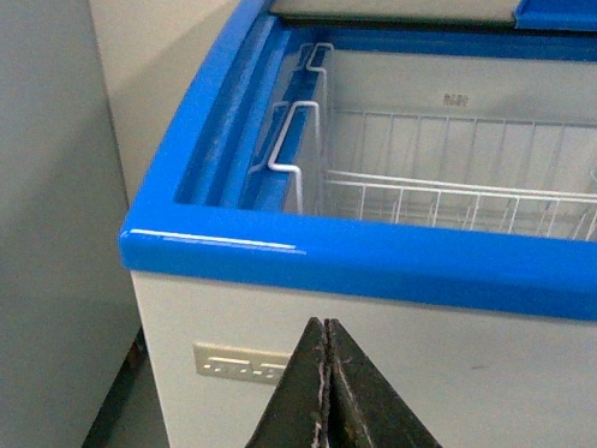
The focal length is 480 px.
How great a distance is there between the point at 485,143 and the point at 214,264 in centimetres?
60.2

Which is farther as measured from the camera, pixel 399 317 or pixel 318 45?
pixel 318 45

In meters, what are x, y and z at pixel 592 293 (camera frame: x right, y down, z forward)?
(0.116, 0.028, 0.193)

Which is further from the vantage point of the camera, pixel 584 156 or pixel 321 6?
pixel 584 156

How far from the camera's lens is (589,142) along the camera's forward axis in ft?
2.265

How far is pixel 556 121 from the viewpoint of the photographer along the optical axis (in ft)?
2.232

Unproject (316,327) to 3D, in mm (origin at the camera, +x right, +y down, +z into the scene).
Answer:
(3, 20, 93)

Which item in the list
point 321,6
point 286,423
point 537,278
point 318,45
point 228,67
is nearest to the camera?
point 286,423

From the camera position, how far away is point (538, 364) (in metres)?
0.221

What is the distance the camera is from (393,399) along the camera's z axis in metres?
0.075

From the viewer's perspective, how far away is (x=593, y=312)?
0.198 metres

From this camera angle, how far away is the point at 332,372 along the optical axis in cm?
8.1

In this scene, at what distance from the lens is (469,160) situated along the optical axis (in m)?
0.727

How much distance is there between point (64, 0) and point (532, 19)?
23.13 inches

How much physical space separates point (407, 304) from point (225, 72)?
18.8cm

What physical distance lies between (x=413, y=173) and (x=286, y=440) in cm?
71.6

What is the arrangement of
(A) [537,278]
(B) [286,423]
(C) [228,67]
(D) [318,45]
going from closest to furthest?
(B) [286,423], (A) [537,278], (C) [228,67], (D) [318,45]

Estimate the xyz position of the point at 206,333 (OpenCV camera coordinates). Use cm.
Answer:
(-4.7, 5.5, 23.9)

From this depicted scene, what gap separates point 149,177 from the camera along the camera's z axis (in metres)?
0.235

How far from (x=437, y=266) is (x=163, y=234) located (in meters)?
0.117

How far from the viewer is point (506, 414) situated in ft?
0.796

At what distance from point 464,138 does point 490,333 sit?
0.547m

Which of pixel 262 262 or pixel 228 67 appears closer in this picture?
pixel 262 262
